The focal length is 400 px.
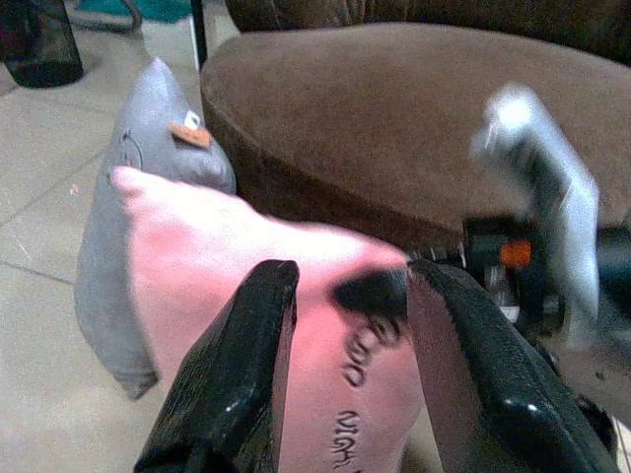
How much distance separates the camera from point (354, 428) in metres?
0.253

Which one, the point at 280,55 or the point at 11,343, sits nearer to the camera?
the point at 280,55

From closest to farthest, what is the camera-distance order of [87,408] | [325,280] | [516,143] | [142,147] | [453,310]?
[453,310] < [516,143] < [325,280] < [142,147] < [87,408]

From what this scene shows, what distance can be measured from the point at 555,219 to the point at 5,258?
831 millimetres

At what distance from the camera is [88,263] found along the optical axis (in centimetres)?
49.2

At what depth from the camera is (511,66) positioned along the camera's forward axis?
17.61 inches

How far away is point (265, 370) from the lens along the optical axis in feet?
0.203

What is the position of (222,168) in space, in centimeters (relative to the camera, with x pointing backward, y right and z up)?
(-37.3, -9.1, 6.5)

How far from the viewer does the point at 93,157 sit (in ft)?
2.979

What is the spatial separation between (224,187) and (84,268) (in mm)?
259

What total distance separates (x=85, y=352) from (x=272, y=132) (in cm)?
42.6

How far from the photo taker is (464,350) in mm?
66

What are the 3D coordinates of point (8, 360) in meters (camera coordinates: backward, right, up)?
(-0.551, -0.430, -0.168)

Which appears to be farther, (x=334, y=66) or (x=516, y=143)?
(x=334, y=66)

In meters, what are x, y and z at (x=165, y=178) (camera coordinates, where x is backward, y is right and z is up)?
(-0.378, -0.146, 0.056)

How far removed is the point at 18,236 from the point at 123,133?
0.471 meters

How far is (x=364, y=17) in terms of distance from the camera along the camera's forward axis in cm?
62.5

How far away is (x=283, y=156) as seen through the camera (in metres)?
0.384

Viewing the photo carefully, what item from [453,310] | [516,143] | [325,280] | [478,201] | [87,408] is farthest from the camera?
[87,408]

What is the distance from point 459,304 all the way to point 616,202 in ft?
1.017

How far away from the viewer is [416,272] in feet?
0.319

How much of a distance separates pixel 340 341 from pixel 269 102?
273mm

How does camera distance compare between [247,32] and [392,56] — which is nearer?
[392,56]
